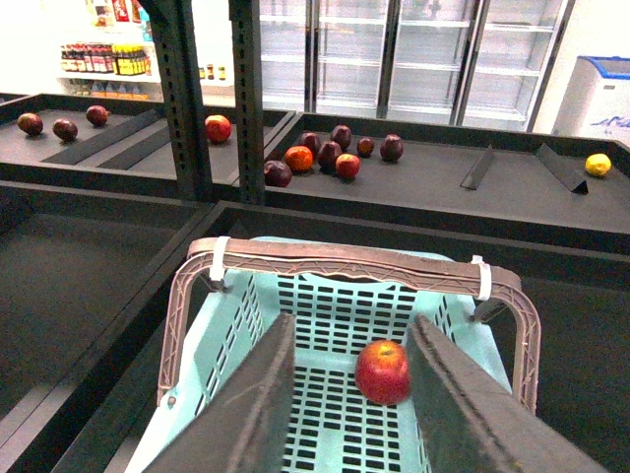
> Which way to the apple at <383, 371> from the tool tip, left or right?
Right, judging by the image.
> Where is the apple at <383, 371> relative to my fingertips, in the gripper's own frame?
Shift 8.2 centimeters to the right, 33.5 centimeters down and 28.1 centimeters forward.
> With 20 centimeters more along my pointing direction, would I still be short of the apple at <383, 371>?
Yes.
